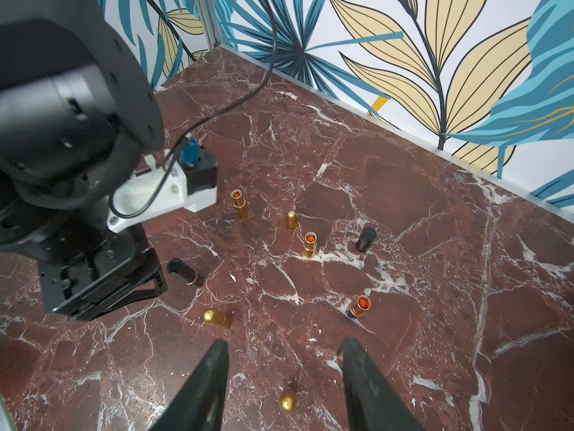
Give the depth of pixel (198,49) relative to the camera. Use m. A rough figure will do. It's roughly 0.71 m from the lens.
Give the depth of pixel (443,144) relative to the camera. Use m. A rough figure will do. It's roughly 0.49 m from the lens.
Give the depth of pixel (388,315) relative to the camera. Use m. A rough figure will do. It's roughly 0.35 m from the lens.
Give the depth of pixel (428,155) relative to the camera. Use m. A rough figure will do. It's roughly 0.47 m from the lens.
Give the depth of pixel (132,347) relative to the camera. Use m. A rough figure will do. It's roughly 0.34 m from the lens.
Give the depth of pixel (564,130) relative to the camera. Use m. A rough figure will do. It's roughly 0.37 m from the lens.
